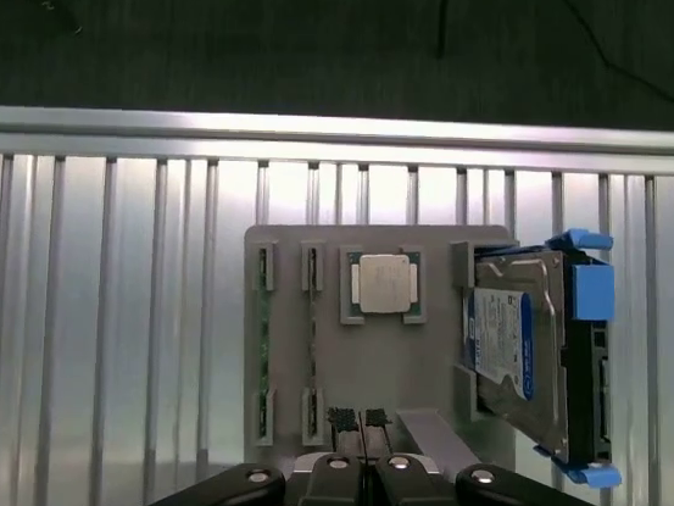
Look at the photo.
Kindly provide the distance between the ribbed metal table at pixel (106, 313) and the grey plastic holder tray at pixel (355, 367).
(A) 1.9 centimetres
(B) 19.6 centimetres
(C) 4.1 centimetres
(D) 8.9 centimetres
B
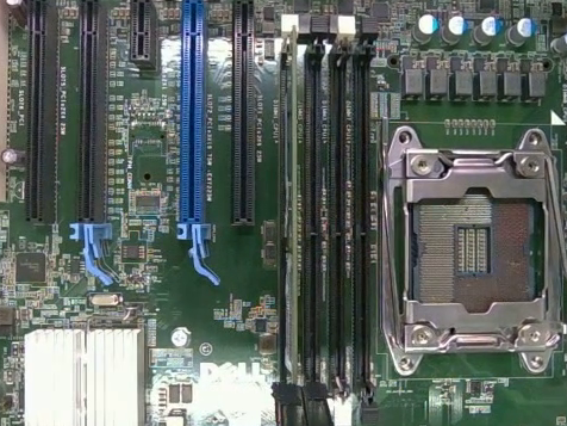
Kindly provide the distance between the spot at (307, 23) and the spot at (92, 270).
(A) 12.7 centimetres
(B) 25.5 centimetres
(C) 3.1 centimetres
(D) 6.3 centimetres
A
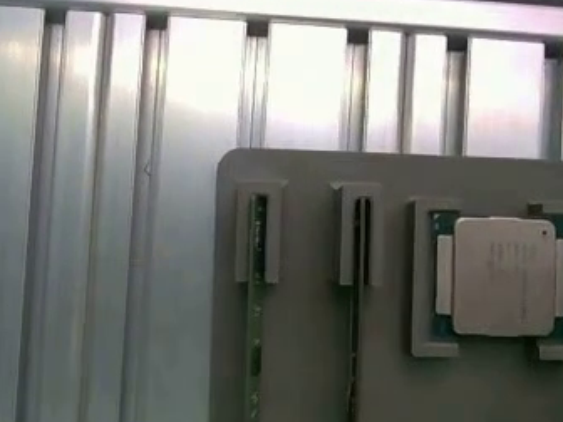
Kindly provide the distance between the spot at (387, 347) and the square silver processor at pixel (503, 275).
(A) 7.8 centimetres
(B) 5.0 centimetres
B
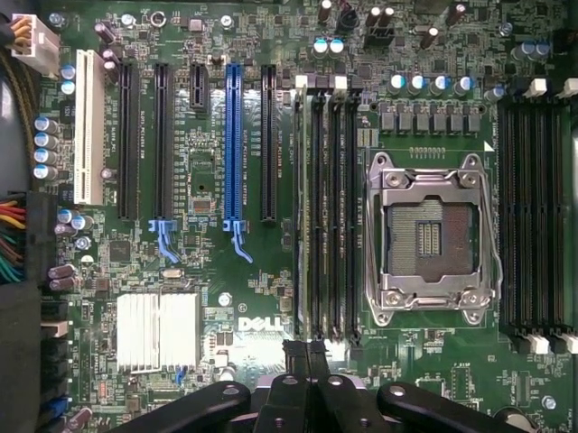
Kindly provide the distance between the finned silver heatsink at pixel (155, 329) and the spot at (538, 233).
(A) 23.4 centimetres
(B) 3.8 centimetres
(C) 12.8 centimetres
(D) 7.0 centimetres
A
